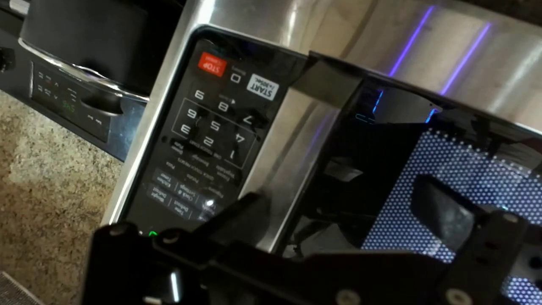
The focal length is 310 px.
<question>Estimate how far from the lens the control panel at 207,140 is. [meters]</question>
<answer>Maybe 0.208 meters.</answer>
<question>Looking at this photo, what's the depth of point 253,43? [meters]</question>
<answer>Roughly 0.194 meters from the viewpoint.</answer>
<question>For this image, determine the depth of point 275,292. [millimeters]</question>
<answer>80 millimeters, roughly.</answer>
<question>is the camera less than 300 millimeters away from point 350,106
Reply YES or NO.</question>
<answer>YES</answer>
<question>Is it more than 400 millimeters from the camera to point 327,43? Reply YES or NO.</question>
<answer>NO</answer>
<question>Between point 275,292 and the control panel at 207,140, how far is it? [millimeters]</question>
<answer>I'd say 143 millimeters.</answer>
